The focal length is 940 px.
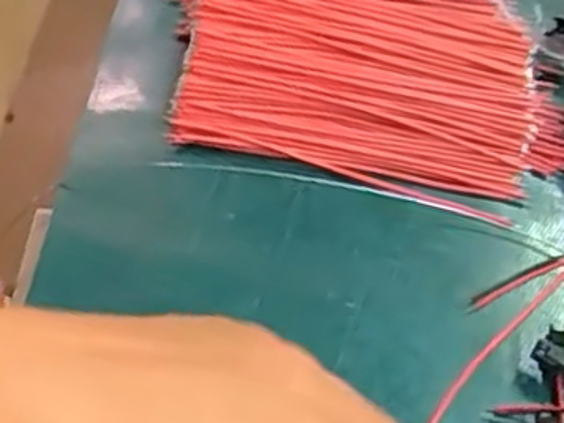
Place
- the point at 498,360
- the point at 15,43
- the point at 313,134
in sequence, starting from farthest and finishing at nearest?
the point at 15,43 → the point at 313,134 → the point at 498,360

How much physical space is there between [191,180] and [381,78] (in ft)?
0.301

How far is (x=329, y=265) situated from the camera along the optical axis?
356 mm

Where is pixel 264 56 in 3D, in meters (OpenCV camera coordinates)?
(-0.007, -0.065, 0.394)

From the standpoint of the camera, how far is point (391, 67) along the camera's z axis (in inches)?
15.48

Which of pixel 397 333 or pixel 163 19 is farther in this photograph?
pixel 163 19

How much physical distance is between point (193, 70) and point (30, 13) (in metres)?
0.399

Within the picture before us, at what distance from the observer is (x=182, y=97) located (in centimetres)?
38.9

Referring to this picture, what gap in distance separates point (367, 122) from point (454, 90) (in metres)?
0.038

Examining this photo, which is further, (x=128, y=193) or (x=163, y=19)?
(x=163, y=19)

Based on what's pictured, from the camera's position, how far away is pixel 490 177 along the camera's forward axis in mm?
383

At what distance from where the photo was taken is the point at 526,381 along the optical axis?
0.342 m

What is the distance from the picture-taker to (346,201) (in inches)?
14.66

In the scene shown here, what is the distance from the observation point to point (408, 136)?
15.23 inches

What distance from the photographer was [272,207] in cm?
36.5

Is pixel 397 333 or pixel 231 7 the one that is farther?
pixel 231 7

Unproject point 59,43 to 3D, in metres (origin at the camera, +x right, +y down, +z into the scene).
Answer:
(-0.170, -0.129, 0.712)

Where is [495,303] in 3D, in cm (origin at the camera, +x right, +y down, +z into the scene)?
(7.9, 3.4, 35.0)

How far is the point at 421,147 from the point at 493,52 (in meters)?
0.053

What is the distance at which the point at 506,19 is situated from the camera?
0.410m

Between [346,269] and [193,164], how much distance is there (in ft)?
0.243

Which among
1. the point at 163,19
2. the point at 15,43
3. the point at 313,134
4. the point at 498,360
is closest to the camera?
the point at 498,360

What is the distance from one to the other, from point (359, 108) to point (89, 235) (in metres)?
0.122
